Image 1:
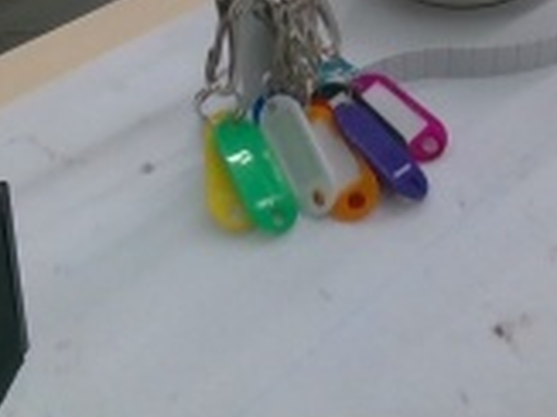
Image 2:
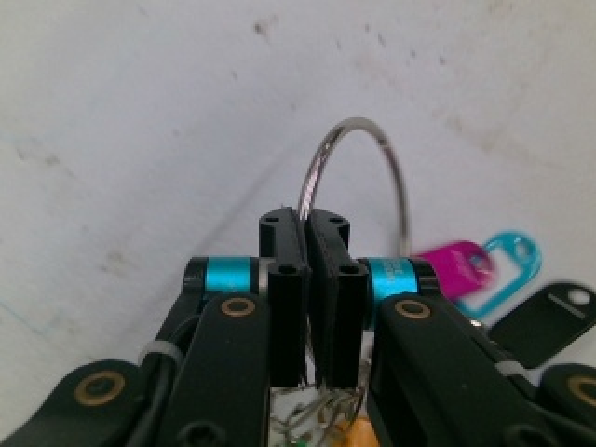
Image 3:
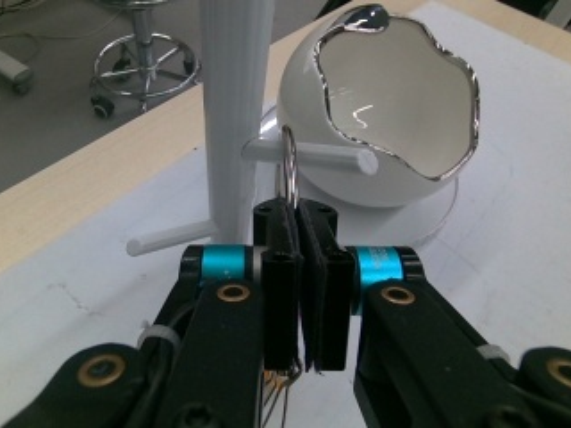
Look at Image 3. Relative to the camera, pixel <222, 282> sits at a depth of 2.9 inches.
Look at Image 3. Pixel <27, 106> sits 47.4 inches from the camera.
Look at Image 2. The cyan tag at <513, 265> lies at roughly 7.2 inches from the camera.
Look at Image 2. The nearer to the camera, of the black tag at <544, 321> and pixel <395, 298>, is pixel <395, 298>.
